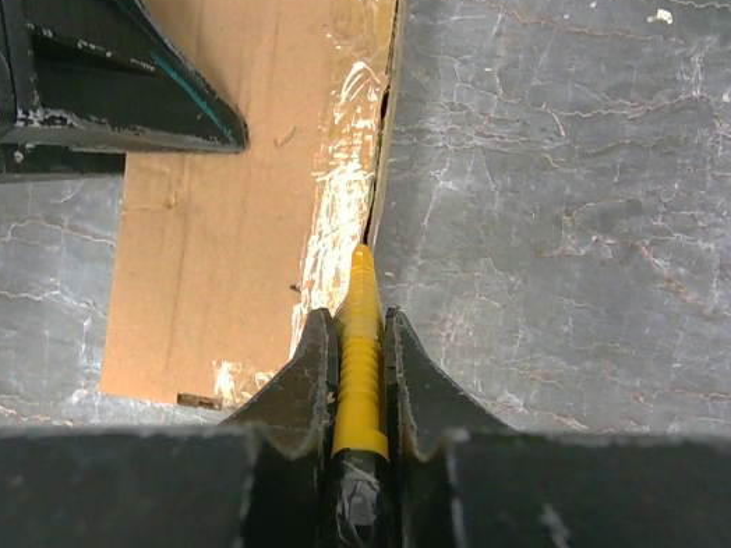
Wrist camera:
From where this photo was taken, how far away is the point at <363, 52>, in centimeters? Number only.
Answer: 19.1
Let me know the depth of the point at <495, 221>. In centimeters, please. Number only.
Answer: 24.7
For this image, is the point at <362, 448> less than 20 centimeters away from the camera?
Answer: yep
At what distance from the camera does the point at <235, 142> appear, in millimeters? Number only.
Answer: 192
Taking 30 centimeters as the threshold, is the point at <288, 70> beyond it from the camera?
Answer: nope
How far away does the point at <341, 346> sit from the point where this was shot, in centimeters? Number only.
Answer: 12.3
